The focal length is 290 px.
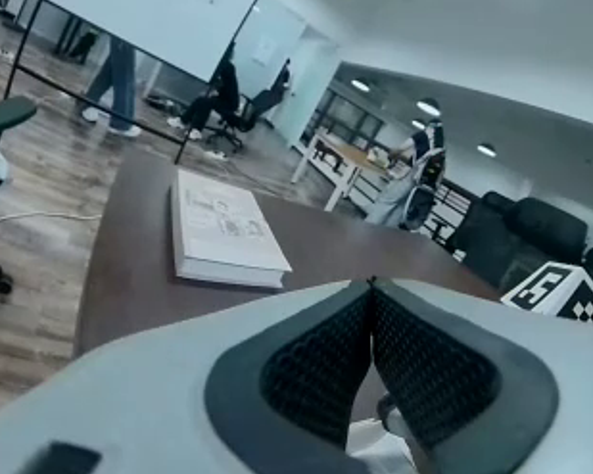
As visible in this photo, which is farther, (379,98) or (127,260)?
(379,98)

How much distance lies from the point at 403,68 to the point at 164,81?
377.2cm

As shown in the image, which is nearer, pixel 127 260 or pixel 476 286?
pixel 127 260

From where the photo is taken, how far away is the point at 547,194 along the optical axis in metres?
3.972

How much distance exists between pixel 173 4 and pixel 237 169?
190.3 cm

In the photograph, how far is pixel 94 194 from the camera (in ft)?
5.466

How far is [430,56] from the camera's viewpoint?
3079mm

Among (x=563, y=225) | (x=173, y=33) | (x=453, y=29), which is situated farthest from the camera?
(x=453, y=29)

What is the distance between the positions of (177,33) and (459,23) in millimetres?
3521

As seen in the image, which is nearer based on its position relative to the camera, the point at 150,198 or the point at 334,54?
the point at 150,198

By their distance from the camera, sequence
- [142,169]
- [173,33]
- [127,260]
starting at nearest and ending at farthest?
[127,260], [142,169], [173,33]

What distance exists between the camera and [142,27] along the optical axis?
139.8 centimetres

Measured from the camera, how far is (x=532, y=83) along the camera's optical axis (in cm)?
203.0

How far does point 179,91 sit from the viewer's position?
4222mm

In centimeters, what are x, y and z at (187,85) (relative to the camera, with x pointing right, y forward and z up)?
(-186.3, 420.8, 228.6)

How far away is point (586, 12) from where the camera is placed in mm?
1405

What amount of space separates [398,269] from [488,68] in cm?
314.6

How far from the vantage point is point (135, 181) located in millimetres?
540

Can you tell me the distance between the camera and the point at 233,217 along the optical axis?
54.8 centimetres

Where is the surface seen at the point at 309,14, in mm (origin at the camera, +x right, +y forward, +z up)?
(78, 4124, 3861)

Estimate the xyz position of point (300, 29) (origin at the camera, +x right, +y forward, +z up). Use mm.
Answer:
(-77, 4288, 3610)

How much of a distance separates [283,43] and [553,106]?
4.358 metres

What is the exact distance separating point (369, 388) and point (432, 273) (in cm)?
60.2
